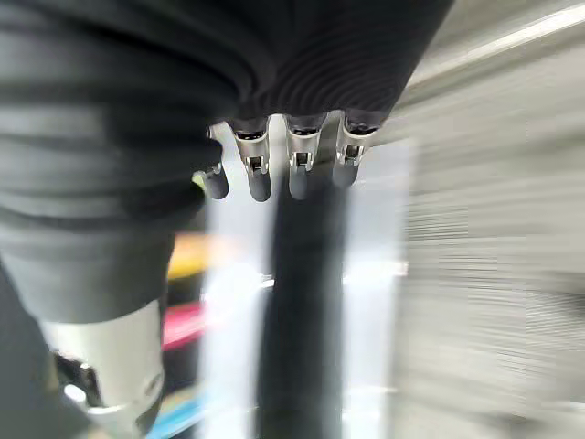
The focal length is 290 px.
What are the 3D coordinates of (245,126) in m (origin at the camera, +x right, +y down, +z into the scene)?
(-0.014, -0.050, 0.134)

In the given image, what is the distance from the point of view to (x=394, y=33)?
0.064 metres

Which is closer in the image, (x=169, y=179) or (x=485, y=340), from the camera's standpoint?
(x=169, y=179)

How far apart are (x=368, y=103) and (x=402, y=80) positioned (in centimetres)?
1.1

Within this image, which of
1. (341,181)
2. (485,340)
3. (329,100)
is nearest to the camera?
(329,100)

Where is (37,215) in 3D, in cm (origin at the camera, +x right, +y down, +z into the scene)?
(-4.4, -0.4, 5.4)

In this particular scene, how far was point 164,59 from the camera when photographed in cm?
4.8

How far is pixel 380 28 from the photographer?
0.063 meters

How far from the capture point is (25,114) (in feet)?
0.135

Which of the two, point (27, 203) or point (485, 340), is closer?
point (27, 203)

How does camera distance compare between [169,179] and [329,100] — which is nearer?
[169,179]

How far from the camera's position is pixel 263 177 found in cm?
18.5

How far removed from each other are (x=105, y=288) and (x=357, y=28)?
0.267 feet

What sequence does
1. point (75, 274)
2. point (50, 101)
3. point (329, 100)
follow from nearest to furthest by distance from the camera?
point (50, 101) → point (75, 274) → point (329, 100)

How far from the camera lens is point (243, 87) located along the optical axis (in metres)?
0.065

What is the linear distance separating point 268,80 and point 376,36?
26 mm

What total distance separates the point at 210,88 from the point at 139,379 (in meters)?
0.090

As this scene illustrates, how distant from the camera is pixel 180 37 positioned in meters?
0.046

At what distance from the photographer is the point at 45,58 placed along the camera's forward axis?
38mm

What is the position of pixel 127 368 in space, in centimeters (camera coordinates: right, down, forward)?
(-4.5, 4.0, 8.9)

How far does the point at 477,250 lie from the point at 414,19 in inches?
29.30

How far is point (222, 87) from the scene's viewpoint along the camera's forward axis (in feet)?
0.195
